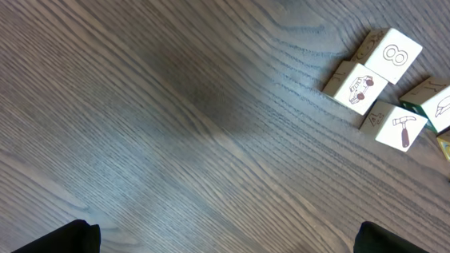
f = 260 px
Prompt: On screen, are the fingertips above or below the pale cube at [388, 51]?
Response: below

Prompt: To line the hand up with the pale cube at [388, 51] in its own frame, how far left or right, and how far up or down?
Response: 125 mm to the right, 50 mm up

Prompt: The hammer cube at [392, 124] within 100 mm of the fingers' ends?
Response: no

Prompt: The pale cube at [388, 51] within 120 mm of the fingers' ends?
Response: no

